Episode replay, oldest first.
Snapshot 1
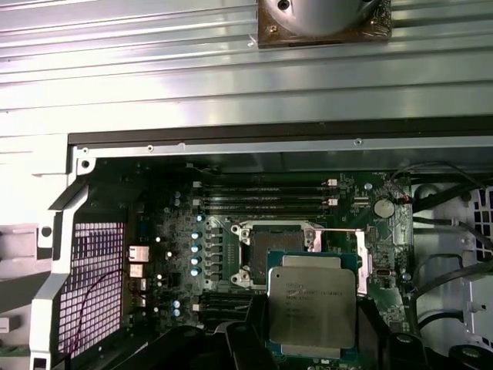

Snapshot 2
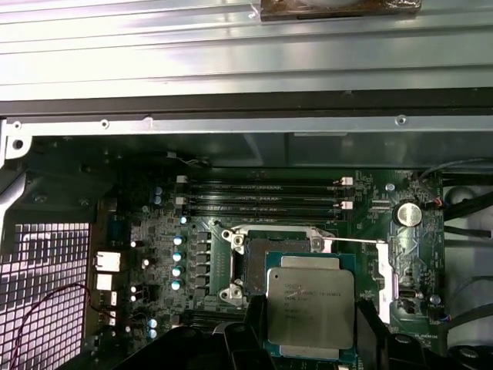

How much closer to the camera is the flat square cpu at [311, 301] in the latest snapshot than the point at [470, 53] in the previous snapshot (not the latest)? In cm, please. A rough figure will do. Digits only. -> 20
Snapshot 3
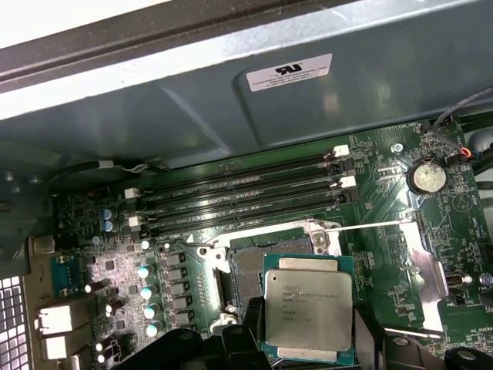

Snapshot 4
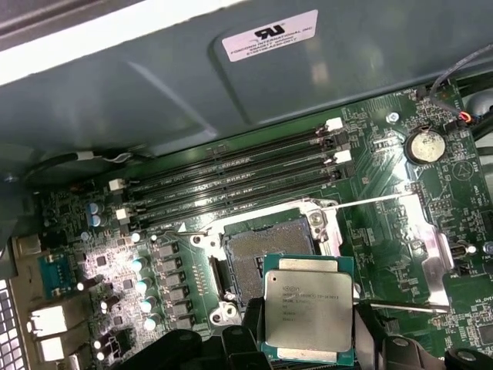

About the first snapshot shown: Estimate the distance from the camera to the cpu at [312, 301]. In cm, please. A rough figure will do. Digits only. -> 15
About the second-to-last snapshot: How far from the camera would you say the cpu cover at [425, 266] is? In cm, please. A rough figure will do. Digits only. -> 20
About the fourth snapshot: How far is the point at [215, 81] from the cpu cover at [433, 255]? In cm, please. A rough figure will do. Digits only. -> 13
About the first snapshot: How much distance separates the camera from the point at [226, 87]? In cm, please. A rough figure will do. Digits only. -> 39
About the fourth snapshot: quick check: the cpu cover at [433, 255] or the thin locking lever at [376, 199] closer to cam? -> cpu cover
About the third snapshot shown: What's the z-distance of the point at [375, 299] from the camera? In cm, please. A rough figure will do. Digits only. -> 20
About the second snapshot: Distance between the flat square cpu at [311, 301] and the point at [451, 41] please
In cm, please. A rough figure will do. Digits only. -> 30
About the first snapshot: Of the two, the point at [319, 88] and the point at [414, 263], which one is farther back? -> point at [319, 88]
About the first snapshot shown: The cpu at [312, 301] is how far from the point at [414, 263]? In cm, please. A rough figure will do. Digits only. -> 22
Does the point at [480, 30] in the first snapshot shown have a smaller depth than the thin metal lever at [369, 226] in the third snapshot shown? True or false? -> False.
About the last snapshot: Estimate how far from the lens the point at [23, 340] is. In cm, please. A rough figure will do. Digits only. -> 19
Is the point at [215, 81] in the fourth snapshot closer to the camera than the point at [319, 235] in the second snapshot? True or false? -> True.
